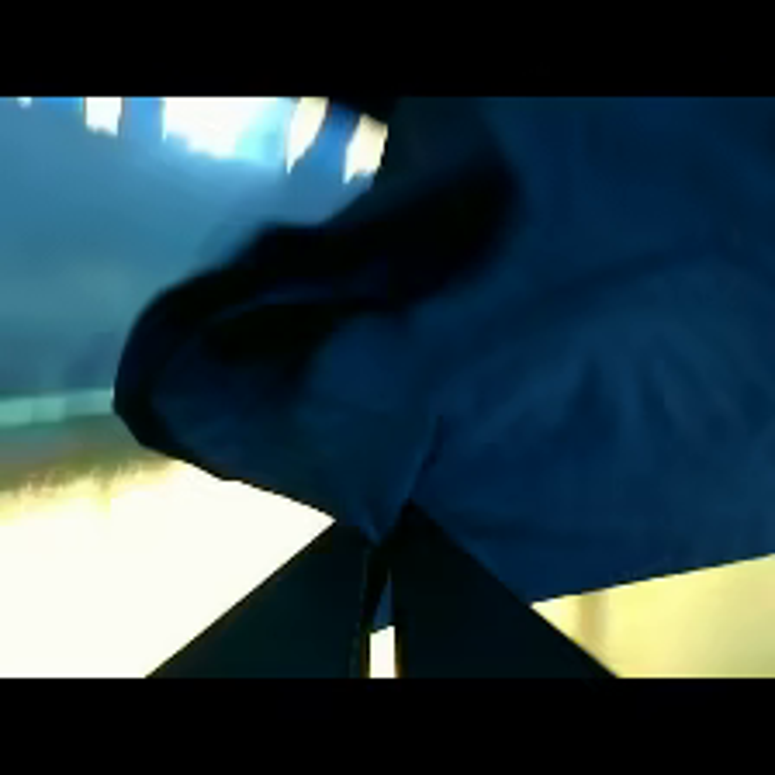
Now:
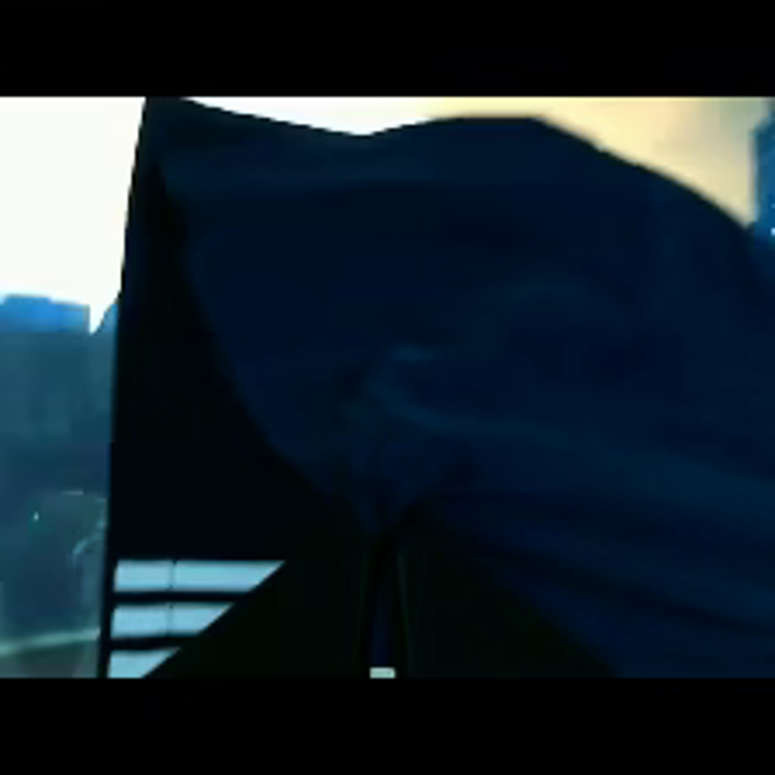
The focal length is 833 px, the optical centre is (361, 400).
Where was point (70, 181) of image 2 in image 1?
out of view
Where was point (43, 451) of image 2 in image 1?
out of view
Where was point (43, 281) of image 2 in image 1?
out of view
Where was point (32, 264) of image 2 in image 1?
out of view
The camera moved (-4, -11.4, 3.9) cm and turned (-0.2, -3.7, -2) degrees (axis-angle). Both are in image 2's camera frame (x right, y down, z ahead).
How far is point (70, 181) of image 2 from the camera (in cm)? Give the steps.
Match in image 1: out of view, so can't triangulate
Depth ~ 29.0 cm
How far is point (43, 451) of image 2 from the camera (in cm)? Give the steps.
Match in image 1: out of view, so can't triangulate
Depth ~ 28.9 cm
